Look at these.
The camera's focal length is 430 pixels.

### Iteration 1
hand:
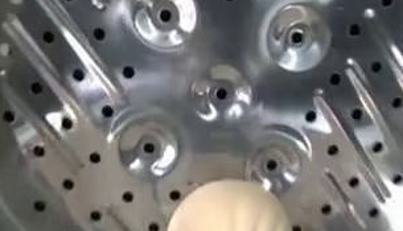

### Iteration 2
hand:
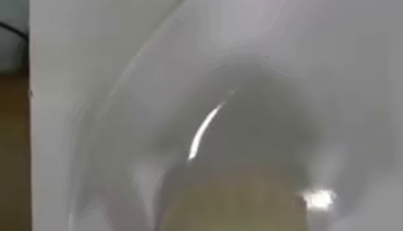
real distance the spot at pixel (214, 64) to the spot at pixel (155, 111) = 4 cm
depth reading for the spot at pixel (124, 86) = 22 cm
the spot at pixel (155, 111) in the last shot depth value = 22 cm
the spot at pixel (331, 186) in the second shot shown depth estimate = 24 cm
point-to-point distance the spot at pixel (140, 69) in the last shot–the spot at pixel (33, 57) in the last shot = 7 cm
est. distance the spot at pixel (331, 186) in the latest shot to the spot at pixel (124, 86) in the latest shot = 12 cm
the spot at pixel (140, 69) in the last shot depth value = 22 cm
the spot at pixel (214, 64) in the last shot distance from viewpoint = 23 cm
